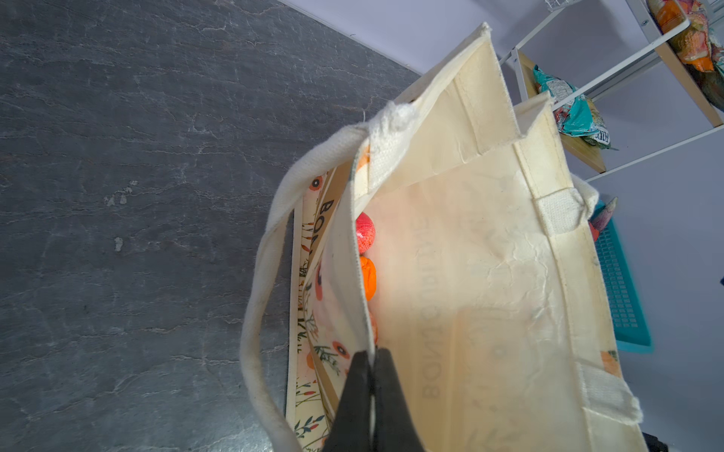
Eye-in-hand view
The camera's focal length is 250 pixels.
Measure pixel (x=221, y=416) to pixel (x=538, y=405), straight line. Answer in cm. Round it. 31
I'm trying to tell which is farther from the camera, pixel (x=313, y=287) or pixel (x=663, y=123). pixel (x=663, y=123)
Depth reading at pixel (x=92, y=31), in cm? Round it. 32
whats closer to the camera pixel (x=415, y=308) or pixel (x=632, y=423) pixel (x=632, y=423)
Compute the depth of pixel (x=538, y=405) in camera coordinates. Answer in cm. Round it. 23
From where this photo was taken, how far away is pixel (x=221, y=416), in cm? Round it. 27
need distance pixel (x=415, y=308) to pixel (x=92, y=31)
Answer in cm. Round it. 53
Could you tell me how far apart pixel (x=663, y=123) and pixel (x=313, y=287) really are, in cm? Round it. 96
